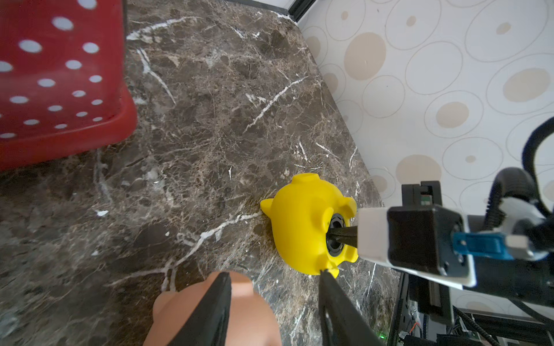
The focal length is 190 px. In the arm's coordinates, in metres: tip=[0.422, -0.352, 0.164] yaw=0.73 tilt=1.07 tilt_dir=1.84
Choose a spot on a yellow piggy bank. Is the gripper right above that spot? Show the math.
Yellow piggy bank: pixel (308, 202)
Going straight down, the gripper lands at: (184, 275)
Gap right in the picture ~ 0.094 m
Gap up in the picture ~ 0.069 m
Picture right, in the arm's axes = (cos(yaw), sin(yaw)) = (cos(0.73), sin(0.73)) = (0.745, 0.667)
Picture up, in the arm's axes = (-sin(yaw), cos(yaw)) = (-0.667, 0.745)
Move = gap right * picture right + gap up * picture up = 0.094 * (0.745, 0.667) + 0.069 * (-0.667, 0.745) = (0.024, 0.114) m
New position = tip + move = (0.422, -0.352) + (0.024, 0.114) = (0.446, -0.238) m
Distance to move = sqrt(0.024**2 + 0.114**2) = 0.116 m
Lined up (within 0.02 m)? 0.116 >= 0.02, so no
